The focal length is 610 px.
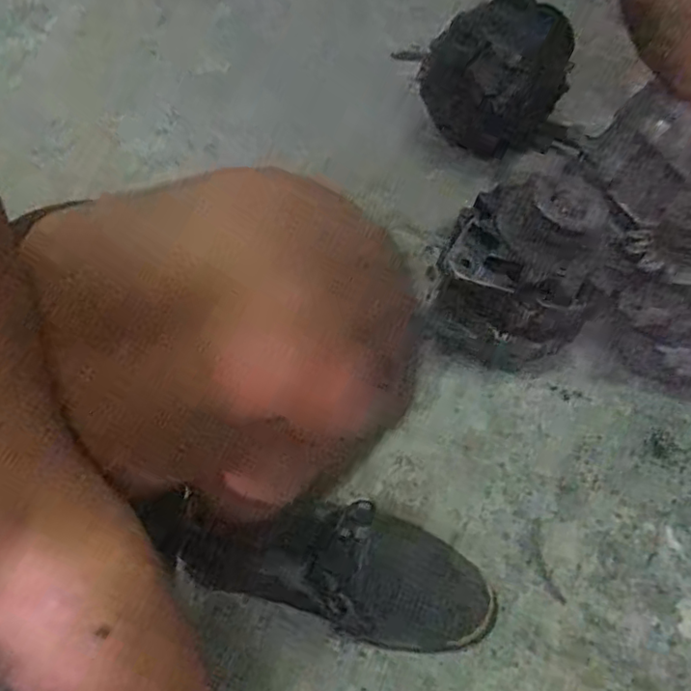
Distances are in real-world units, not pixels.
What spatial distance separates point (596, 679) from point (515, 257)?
402 millimetres

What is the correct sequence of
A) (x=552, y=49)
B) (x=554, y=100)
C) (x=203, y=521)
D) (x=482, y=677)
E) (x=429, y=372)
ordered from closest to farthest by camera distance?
1. (x=203, y=521)
2. (x=482, y=677)
3. (x=429, y=372)
4. (x=552, y=49)
5. (x=554, y=100)

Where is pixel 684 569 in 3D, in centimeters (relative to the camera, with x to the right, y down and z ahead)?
(33.6, 22.2, 60.3)

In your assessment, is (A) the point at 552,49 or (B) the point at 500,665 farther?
(A) the point at 552,49

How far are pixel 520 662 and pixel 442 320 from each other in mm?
362

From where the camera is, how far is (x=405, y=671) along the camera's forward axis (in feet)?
1.837

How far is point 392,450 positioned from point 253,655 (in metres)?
0.246

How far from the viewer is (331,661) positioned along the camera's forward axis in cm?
56.3

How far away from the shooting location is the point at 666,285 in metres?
0.641

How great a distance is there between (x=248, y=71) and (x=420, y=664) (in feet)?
3.381

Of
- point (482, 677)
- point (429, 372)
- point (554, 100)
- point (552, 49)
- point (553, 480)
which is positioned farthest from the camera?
point (554, 100)

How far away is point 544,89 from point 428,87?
21.2 cm

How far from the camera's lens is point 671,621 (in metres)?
0.574

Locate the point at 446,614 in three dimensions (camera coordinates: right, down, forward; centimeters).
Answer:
(8.9, 23.8, 53.9)

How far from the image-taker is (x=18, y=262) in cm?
22.7

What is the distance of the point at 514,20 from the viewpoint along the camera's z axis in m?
0.781

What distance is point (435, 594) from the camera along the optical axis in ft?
1.791

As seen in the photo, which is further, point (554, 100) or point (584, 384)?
point (554, 100)

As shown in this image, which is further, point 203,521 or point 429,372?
point 429,372

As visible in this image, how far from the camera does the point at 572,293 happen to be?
623 millimetres

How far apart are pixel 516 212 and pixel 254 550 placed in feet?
1.381

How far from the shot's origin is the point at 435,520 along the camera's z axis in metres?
0.638

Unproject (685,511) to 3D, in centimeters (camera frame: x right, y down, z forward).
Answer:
(35.7, 17.5, 63.9)
